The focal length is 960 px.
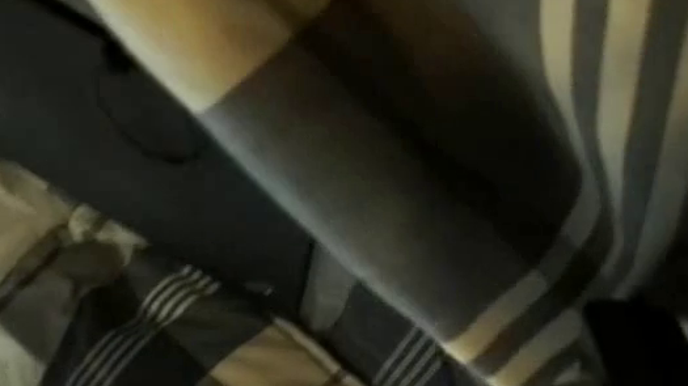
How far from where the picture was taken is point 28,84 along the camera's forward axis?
3.007 feet

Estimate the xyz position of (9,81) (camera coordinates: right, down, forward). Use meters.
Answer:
(-0.302, -0.101, 0.932)

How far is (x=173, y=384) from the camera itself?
37.57 inches

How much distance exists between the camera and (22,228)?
3.522ft

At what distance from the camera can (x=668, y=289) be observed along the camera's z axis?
0.17 metres

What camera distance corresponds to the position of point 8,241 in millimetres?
1082

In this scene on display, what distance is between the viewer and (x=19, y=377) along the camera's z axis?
1.07m

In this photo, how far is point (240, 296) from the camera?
97.5cm

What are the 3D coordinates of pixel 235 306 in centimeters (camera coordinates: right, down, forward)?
(-10.6, 11.4, 96.9)

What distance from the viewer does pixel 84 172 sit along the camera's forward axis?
0.97 meters

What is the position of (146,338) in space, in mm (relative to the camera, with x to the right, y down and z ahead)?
(-193, 145, 976)

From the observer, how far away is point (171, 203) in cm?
92.8
